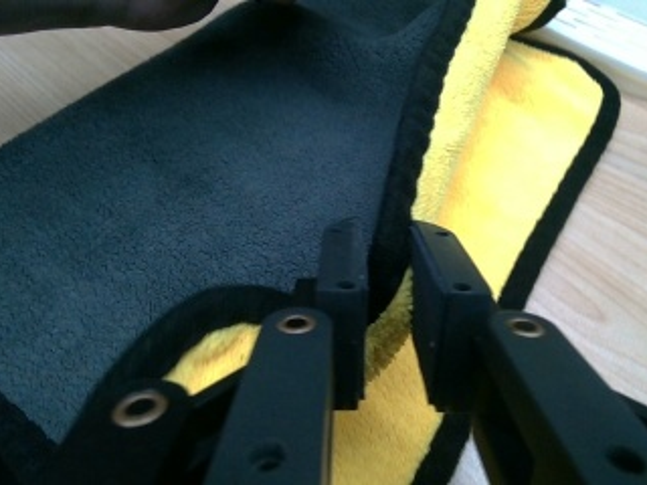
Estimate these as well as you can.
Relative to the camera, is the spot at column 368, row 209 farther off than the hem seen at column 387, row 251?
a: Yes
b: No

a: Yes

If I'm looking through this camera, how far away is the spot at column 312, row 237?
a: 339 mm
b: 79 mm
c: 38 mm
d: 163 mm

d: 163 mm

What distance separates the spot at column 81, row 397 from the camera?
a: 57 mm
b: 112 mm
c: 222 mm

b: 112 mm

Please give distance of the hem seen at column 387, row 251 from the spot at column 508, row 162.
a: 182 mm
b: 107 mm
c: 63 mm

b: 107 mm

